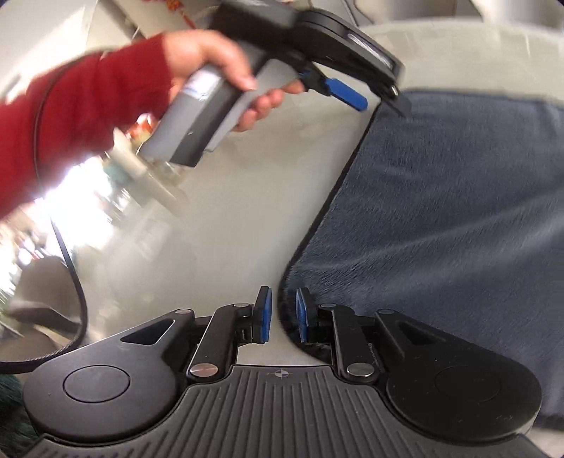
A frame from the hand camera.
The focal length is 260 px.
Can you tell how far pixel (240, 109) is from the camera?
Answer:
Approx. 18.6 cm
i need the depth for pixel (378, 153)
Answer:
Approx. 24.4 cm
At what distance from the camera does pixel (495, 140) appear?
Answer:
Approx. 18.0 cm
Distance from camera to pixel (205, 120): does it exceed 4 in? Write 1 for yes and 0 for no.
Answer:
1
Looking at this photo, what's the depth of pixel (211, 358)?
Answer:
Approx. 6.2 cm
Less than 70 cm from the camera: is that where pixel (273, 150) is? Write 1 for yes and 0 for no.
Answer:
1
